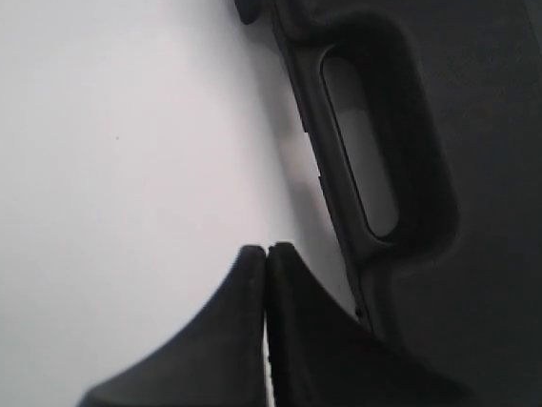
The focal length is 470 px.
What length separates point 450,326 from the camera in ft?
0.701

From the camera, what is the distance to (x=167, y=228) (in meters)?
0.259

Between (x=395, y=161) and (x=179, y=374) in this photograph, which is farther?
(x=395, y=161)

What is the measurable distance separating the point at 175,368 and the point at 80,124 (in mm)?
220

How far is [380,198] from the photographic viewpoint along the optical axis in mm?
268

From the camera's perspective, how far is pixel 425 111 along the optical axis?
21.2 centimetres

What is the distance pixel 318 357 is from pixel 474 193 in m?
0.170

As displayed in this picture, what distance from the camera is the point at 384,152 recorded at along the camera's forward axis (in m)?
0.254

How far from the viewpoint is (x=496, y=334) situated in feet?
0.706

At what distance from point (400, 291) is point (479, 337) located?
0.131ft

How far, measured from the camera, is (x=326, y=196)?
0.765 ft

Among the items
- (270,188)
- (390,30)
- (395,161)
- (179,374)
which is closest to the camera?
(179,374)

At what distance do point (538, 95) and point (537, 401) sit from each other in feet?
0.447

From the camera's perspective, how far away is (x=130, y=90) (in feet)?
0.838

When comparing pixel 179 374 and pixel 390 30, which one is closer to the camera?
pixel 179 374

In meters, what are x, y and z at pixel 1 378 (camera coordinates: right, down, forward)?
(-0.143, 0.093, 0.255)

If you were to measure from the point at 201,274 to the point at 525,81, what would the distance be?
7.36 inches

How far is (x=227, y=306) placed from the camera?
86mm

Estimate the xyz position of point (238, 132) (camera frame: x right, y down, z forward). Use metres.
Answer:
(-0.018, -0.040, 0.261)

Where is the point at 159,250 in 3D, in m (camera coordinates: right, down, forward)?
(-0.061, 0.026, 0.259)

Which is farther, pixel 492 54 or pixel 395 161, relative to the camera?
pixel 395 161

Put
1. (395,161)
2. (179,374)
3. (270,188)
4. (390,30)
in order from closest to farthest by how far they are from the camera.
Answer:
(179,374)
(390,30)
(395,161)
(270,188)
